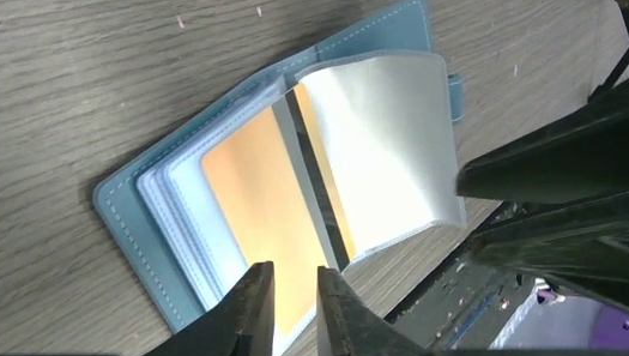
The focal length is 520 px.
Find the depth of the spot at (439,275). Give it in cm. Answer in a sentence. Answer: That's 33.7 cm.
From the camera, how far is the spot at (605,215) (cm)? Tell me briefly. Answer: Around 14.2 cm.
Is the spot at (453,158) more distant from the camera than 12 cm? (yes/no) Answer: yes
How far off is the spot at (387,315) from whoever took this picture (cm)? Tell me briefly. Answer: Roughly 29.5 cm from the viewpoint.
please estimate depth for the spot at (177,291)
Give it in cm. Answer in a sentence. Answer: The camera is 17.1 cm from the spot at (177,291).
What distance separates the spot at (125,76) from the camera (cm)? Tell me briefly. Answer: Around 15.4 cm.
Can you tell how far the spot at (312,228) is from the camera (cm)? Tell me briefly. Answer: 20.8 cm or so.
